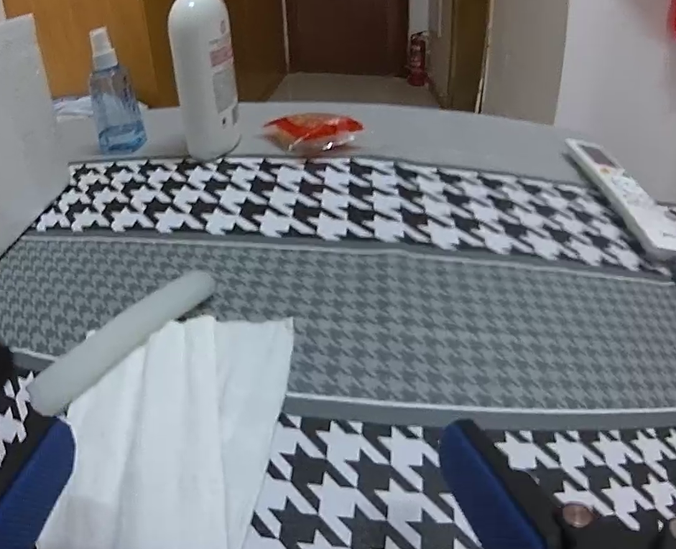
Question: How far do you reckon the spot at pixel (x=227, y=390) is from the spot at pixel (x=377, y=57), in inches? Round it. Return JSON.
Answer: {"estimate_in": 150}

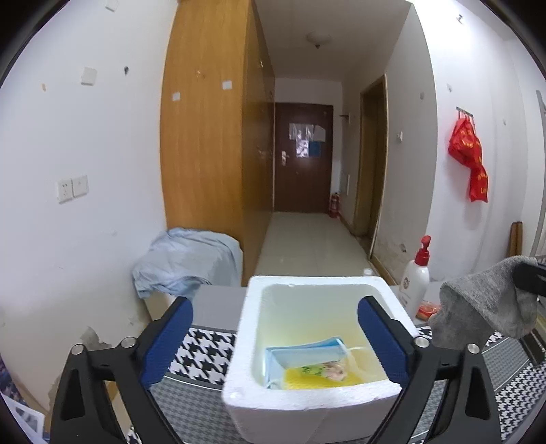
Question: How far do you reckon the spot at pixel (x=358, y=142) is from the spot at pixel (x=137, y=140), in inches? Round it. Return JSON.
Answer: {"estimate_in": 103}

